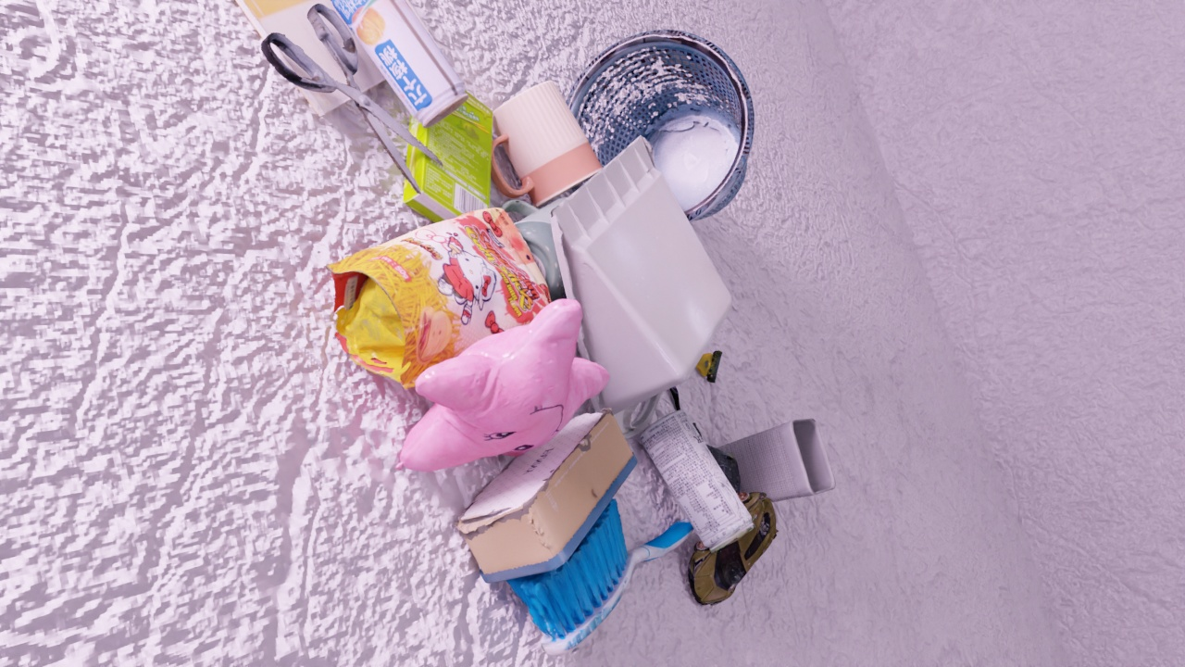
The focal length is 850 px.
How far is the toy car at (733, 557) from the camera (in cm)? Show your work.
Edges: (770, 498), (693, 596)
Actual size ~ 13.8 cm
Size in pixels = sqrt((770 - 693)**2 + (596 - 498)**2) = 125 px
Depth = focal length * actual size / size in pixels = 850 * 13.8 / 125 = 93.8 cm
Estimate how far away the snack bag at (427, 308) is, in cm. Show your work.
Edges: (338, 341), (527, 247)
Actual size ~ 17.0 cm
Size in pixels = sqrt((527 - 338)**2 + (341 - 247)**2) = 211 px
Depth = focal length * actual size / size in pixels = 850 * 17.0 / 211 = 68.5 cm
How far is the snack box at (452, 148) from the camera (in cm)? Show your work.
Edges: (469, 93), (469, 212)
Actual size ~ 11.1 cm
Size in pixels = 212 - 93 = 119 px
Depth = focal length * actual size / size in pixels = 850 * 11.1 / 119 = 79.3 cm
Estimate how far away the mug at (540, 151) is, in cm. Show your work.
Edges: (507, 100), (561, 194)
Actual size ~ 11.3 cm
Size in pixels = sqrt((561 - 507)**2 + (194 - 100)**2) = 108 px
Depth = focal length * actual size / size in pixels = 850 * 11.3 / 108 = 88.9 cm
